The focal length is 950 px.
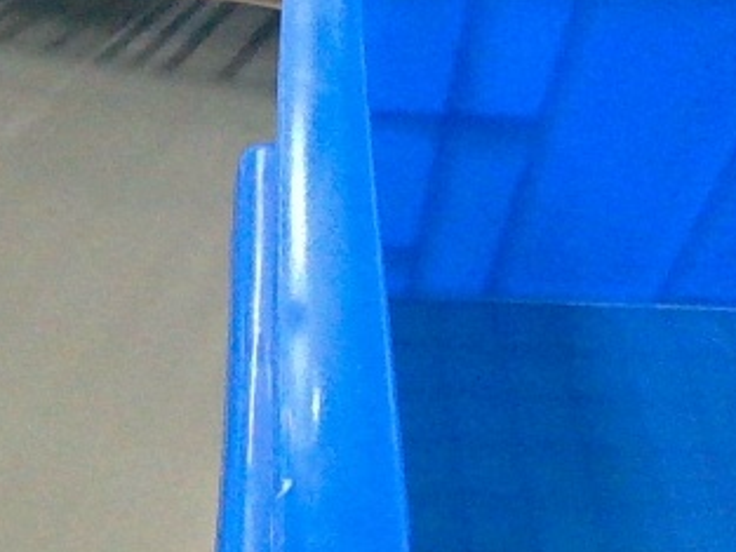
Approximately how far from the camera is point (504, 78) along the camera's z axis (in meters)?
0.277

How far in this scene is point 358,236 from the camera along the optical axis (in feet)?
0.452

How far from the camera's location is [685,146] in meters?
0.300

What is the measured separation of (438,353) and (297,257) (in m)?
0.196

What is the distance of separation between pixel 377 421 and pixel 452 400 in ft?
0.669

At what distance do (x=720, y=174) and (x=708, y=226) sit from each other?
0.023 metres

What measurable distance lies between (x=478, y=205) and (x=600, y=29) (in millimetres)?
67

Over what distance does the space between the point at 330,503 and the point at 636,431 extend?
0.767 feet

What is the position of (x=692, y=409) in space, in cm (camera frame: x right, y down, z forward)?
(10.8, 4.6, 32.7)

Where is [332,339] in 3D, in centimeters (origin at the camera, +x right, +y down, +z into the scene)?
(-0.5, 0.8, 12.0)

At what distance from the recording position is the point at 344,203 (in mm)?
143

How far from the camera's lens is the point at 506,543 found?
0.281 m

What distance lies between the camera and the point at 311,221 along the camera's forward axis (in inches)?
5.45

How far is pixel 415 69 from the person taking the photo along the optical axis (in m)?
0.272

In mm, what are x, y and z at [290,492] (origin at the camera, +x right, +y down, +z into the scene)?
(-9, 24, 104)

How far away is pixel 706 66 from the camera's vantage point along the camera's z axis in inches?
10.96

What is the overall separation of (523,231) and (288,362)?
21.4 cm

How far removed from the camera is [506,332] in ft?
1.098
